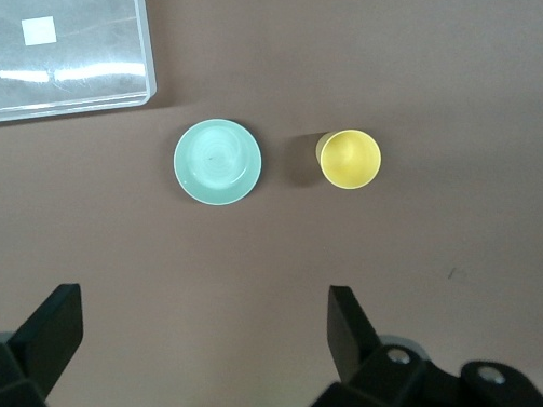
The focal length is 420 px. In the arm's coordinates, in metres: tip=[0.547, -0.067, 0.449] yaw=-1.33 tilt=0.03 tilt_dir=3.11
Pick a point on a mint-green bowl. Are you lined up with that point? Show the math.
Mint-green bowl: at (217, 152)
Where the gripper would land: (226, 160)
Offset right in the picture ≈ -0.012 m
Offset up in the picture ≈ 0.012 m
Picture right, in the arm's axes = (cos(yaw), sin(yaw)) = (cos(-1.33), sin(-1.33)) = (0.238, -0.971)
Picture up, in the arm's axes = (-sin(yaw), cos(yaw)) = (0.971, 0.238)
Move = offset right × picture right + offset up × picture up = -0.012 × (0.238, -0.971) + 0.012 × (0.971, 0.238) = (0.009, 0.015) m
New position = tip + move = (0.547, -0.067) + (0.009, 0.015) = (0.556, -0.052) m
Distance to move = √(0.009² + 0.015²) = 0.017 m
Lined up (within 0.02 m)? 0.017 < 0.02, so yes
